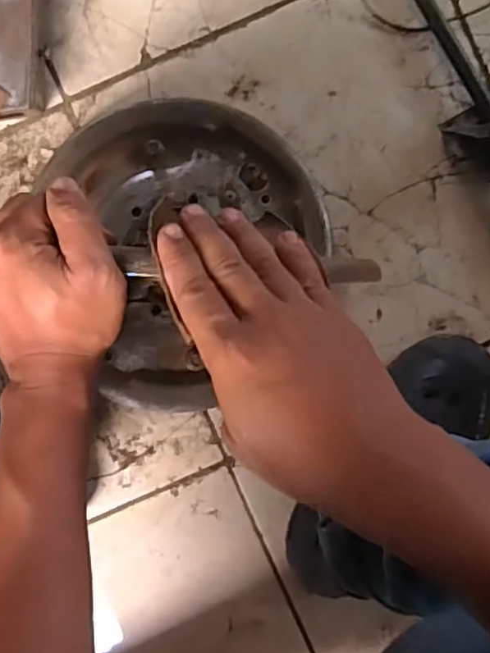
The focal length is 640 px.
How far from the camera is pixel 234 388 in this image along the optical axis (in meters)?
0.282

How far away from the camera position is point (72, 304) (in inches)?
12.32

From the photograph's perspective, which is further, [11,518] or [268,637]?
[268,637]

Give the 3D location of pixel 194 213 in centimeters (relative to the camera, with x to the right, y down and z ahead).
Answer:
(-2.9, -6.1, 34.2)

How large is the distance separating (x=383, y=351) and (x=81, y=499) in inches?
16.84

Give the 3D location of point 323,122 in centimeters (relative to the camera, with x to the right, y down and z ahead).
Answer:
(7.7, -20.9, 66.2)

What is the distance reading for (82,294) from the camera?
31.2 centimetres

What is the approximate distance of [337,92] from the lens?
2.167 ft

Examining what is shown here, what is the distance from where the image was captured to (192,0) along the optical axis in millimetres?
641

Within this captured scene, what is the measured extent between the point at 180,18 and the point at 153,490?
48.3cm

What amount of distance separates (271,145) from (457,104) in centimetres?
20.2

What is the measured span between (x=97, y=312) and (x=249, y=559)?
17.08 inches

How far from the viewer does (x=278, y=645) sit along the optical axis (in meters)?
0.669

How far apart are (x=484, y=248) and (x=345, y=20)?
271mm

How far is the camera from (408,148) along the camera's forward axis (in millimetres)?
670

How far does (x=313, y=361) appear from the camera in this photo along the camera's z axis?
0.922 ft

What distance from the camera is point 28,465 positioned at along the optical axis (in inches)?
11.76

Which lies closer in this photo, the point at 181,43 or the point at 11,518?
the point at 11,518

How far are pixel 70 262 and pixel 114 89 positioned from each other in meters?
0.394

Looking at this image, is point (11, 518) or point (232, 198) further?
point (232, 198)

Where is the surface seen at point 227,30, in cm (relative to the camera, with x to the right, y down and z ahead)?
(-2.0, -30.2, 64.7)
